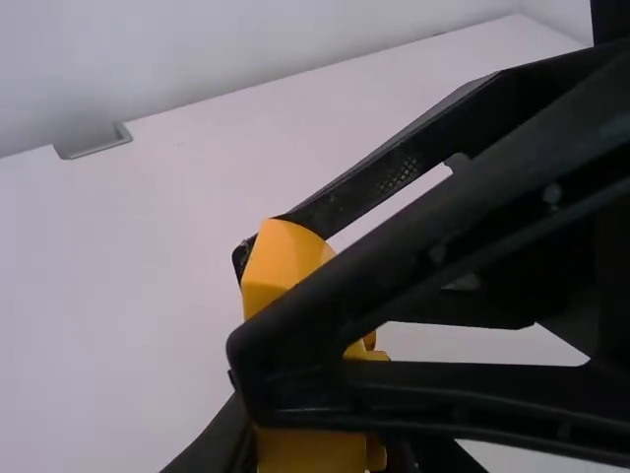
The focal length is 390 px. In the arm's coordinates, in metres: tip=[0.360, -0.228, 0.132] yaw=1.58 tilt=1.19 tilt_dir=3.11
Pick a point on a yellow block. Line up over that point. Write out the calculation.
Yellow block: pixel (310, 450)
Spot straight below the gripper: (325, 379)
Gap right in the image ≈ -0.004 m
Gap up in the image ≈ -0.018 m
Image right, in the arm's axes = (cos(yaw), sin(yaw)) = (cos(1.58), sin(1.58)) = (-0.009, 1.000)
Image up, in the arm's axes = (-sin(yaw), cos(yaw)) = (-1.000, -0.009)
Move = gap right · image right + gap up · image up = -0.004 · (-0.009, 1.000) + (-0.018) · (-1.000, -0.009) = (0.018, -0.004) m
New position = tip + move = (0.360, -0.228) + (0.018, -0.004) = (0.378, -0.232) m
Length of the move = √(0.018² + (-0.004)²) = 0.018 m
Already lined up (within 0.02 m)? 0.018 < 0.02, so yes
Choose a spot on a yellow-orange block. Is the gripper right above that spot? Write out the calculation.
Yellow-orange block: pixel (282, 259)
Spot straight below the gripper: (325, 379)
Gap right in the image ≈ -0.013 m
Gap up in the image ≈ 0.009 m
Image right, in the arm's axes = (cos(yaw), sin(yaw)) = (cos(1.58), sin(1.58)) = (-0.009, 1.000)
Image up, in the arm's axes = (-sin(yaw), cos(yaw)) = (-1.000, -0.009)
Move = gap right · image right + gap up · image up = -0.013 · (-0.009, 1.000) + 0.009 · (-1.000, -0.009) = (-0.009, -0.013) m
New position = tip + move = (0.360, -0.228) + (-0.009, -0.013) = (0.351, -0.241) m
Length of the move = √((-0.009)² + (-0.013)²) = 0.016 m
Lined up (within 0.02 m)? 0.016 < 0.02, so yes
